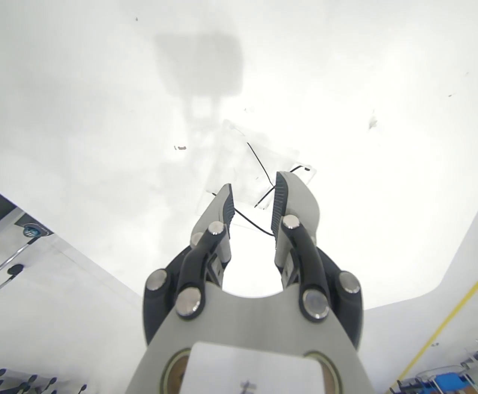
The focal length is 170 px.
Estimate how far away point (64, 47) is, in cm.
12.8
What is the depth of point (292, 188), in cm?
10.3
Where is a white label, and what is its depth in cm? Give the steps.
Position in the image: (216, 368)
Endpoints: (186, 368), (321, 368)
Apparent size = 321 - 186 = 135 px
Real size ≈ 3.6 cm
Distance = focal length × real size / apparent size = 170 × 3.6 / 135 = 4.5 cm
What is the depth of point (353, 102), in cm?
16.8
